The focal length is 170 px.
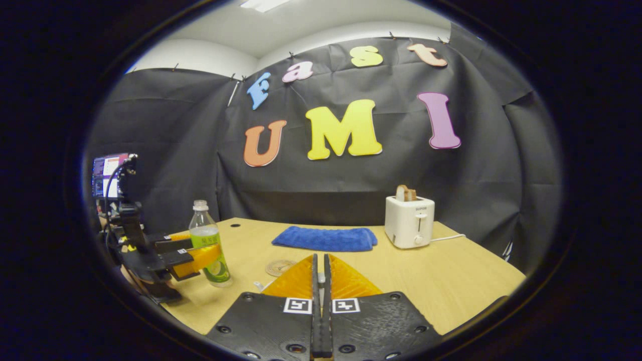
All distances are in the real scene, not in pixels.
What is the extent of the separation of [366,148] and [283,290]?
0.681m

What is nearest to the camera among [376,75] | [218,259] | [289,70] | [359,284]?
[359,284]

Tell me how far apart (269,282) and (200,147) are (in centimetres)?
100.4

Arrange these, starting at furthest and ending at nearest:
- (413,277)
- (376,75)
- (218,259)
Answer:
(376,75) > (413,277) > (218,259)

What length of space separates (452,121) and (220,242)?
870mm

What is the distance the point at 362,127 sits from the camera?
2.217 ft

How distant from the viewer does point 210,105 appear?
33.89 inches

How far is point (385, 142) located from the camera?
24.98 inches

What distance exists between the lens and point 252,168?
2.927 feet

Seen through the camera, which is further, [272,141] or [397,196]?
[272,141]

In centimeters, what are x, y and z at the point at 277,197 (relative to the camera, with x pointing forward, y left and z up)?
(82.1, 23.8, -8.2)

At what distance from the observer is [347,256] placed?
1.415 feet

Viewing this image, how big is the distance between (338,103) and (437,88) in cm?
51.6

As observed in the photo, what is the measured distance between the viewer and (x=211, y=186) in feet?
2.875

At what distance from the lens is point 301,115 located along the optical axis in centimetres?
80.7

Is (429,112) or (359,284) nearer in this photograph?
(359,284)

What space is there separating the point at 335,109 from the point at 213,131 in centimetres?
86.1

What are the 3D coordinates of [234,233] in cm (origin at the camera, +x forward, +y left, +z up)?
(61.1, 39.1, -24.9)

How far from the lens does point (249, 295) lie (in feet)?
0.208

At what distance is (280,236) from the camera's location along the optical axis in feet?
1.846

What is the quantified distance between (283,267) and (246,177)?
2.317ft

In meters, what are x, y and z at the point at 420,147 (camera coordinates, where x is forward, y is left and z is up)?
(0.554, -0.400, 0.171)
